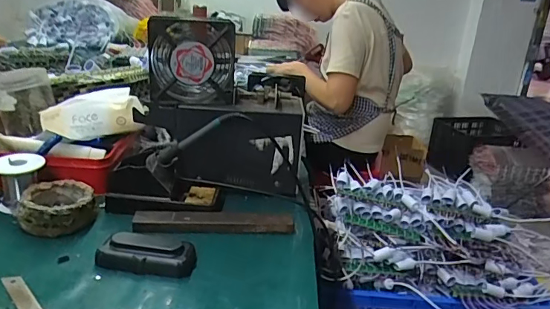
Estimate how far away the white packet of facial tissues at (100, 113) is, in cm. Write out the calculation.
Opposite edges: (41, 127), (146, 106)
Real size ≈ 16.7 cm
Size in pixels = √((146 − 41)² + (127 − 106)²) = 107 px
Focal length ≈ 450 px
Depth = focal length × real size ÷ size in pixels = 450 × 16.7 ÷ 107 = 70.2 cm
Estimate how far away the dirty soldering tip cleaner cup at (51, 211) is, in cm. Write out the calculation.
Opposite edges: (13, 215), (98, 205)
Real size ≈ 11.1 cm
Size in pixels = √((98 − 13)² + (215 − 205)²) = 86 px
Depth = focal length × real size ÷ size in pixels = 450 × 11.1 ÷ 86 = 58.1 cm
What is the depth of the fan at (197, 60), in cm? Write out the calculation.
Opposite edges: (191, 18), (191, 104)
Real size ≈ 12.2 cm
Size in pixels = 104 − 18 = 86 px
Depth = focal length × real size ÷ size in pixels = 450 × 12.2 ÷ 86 = 63.8 cm
